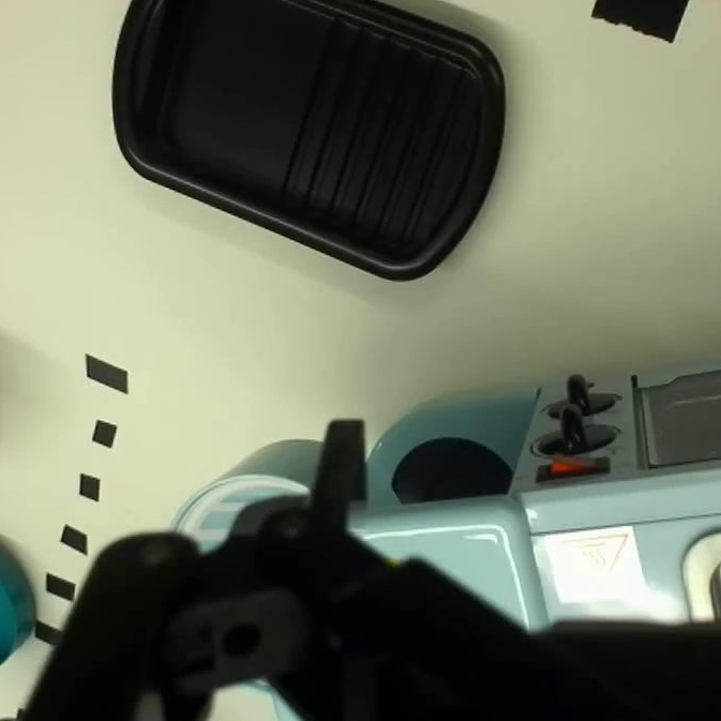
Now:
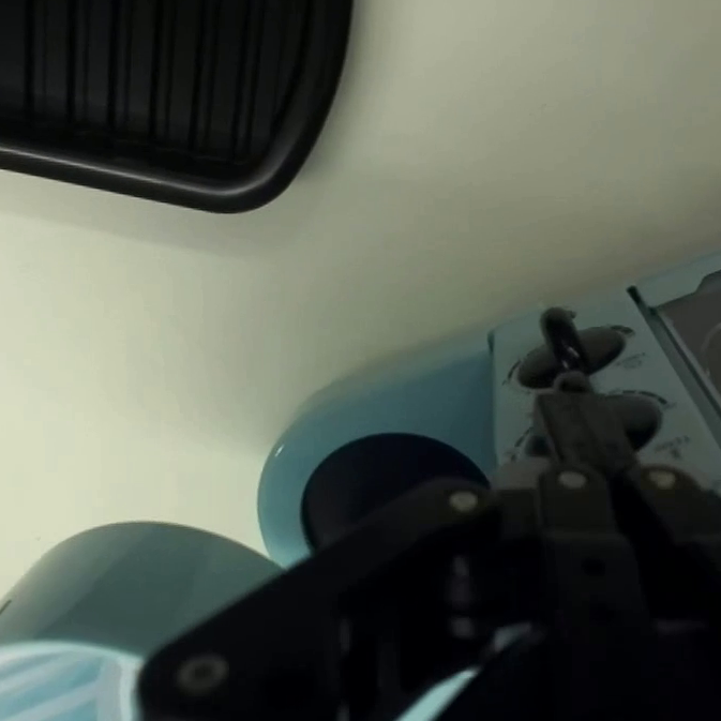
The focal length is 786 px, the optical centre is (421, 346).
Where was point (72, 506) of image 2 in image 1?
[236, 450]
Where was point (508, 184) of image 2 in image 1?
[571, 295]
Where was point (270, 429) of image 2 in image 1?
[381, 425]
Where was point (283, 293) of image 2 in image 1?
[411, 336]
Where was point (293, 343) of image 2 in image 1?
[410, 370]
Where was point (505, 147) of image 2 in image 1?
[573, 271]
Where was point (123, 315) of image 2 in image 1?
[305, 329]
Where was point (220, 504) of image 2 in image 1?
hidden
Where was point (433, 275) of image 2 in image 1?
[511, 344]
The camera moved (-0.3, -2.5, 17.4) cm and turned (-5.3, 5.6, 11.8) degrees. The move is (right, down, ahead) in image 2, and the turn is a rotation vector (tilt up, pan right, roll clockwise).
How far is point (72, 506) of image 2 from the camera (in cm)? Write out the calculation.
Same point in image 1: (236, 450)
Lens distortion: small
Corrected for the turn = (236, 450) rotated by (5.3, -5.6, -11.8) degrees = (174, 423)
Parallax in x = 174 − 72 = 102 px
Pixels from centre = 174 − 421 = -247 px
Depth = (focal length × move right − pixels from centre × move ahead) / parallax = (786 × (-0.3) − (-247) × 17.4) / 102 = (-235.8 − (-4297.8)) / 102 = 4062 / 102 = 39.8 cm
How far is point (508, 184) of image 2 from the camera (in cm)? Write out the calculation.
Same point in image 1: (571, 295)
Lens distortion: small
Corrected for the turn = (571, 295) rotated by (5.3, -5.6, -11.8) degrees = (473, 201)
Parallax in x = 473 − 508 = -35 px
Pixels from centre = 473 − 421 = 52 px
Depth = (focal length × move right − pixels from centre × move ahead) / parallax = (786 × (-0.3) − 52 × 17.4) / (-35) = (-235.8 − 904.8) / (-35) = -1140.6 / (-35) = 32.6 cm
